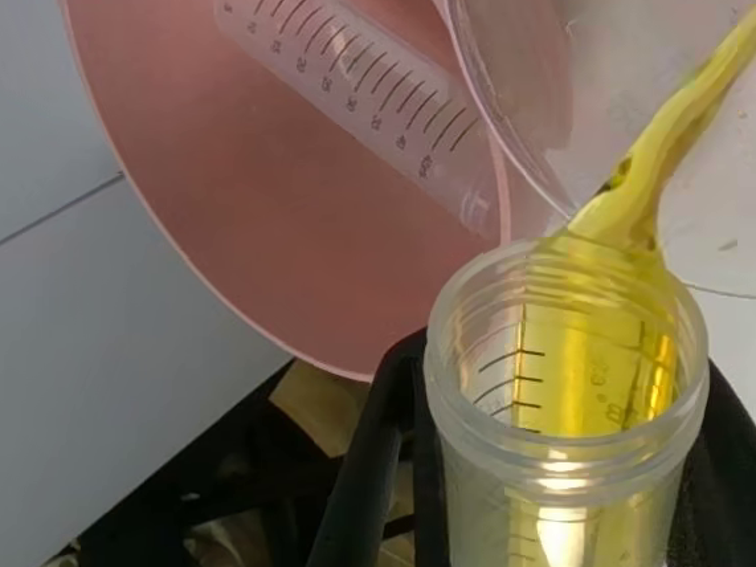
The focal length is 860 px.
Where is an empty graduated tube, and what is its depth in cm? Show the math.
Pixel: (351, 66)
Endpoints: (331, 120), (396, 38)
Apparent size = sqrt((396 - 331)^2 + (120 - 38)^2) = 105 px
Real size: about 2.8 cm
Depth = focal length * real size / apparent size = 860 * 2.8 / 105 = 22.9 cm
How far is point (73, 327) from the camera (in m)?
0.487
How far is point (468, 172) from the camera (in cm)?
21.8
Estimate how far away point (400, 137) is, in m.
0.222
